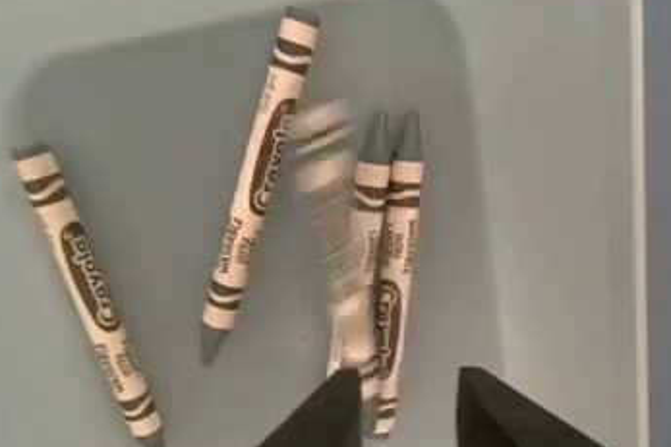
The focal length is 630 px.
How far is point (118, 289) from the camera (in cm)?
16.4
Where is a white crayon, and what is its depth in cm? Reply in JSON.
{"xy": [300, 24], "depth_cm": 14.2}
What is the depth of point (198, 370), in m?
0.18
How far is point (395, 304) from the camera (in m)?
0.17
